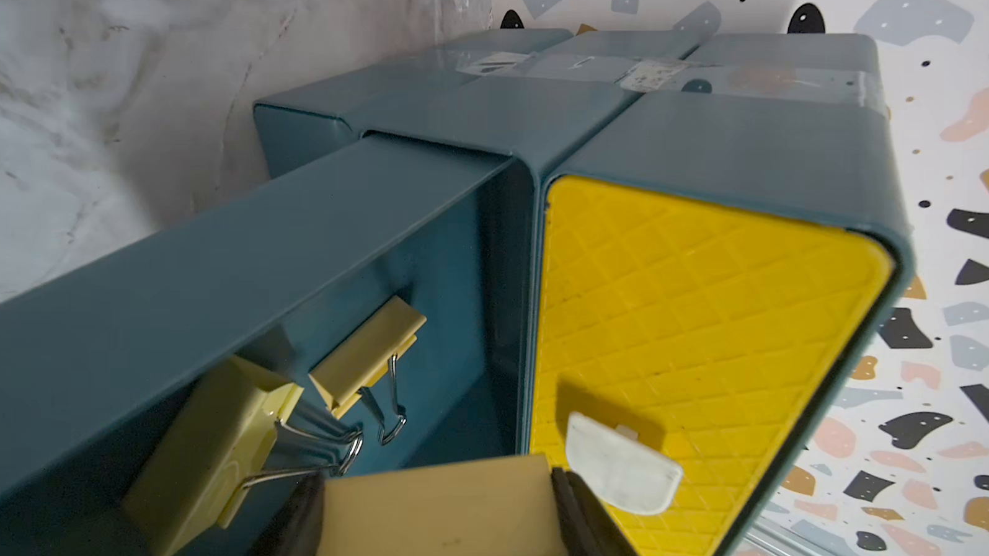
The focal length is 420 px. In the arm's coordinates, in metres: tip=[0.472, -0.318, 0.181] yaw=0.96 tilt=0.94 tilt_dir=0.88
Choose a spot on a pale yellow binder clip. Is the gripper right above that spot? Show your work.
Pale yellow binder clip: pixel (363, 359)
Going straight down, the gripper lands at: (133, 267)
Gap right in the picture ≈ 0.044 m
Gap up in the picture ≈ -0.034 m
Picture right, in the arm's axes = (cos(yaw), sin(yaw)) = (cos(0.96), sin(0.96)) = (0.574, 0.819)
Picture up, in the arm's axes = (-sin(yaw), cos(yaw)) = (-0.819, 0.574)
Move = gap right × picture right + gap up × picture up = 0.044 × (0.574, 0.819) + (-0.034) × (-0.819, 0.574) = (0.053, 0.017) m
New position = tip + move = (0.472, -0.318) + (0.053, 0.017) = (0.525, -0.301) m
Length of the move = √(0.053² + 0.017²) = 0.056 m
Lined up (within 0.02 m)? 0.056 ≥ 0.02, so no
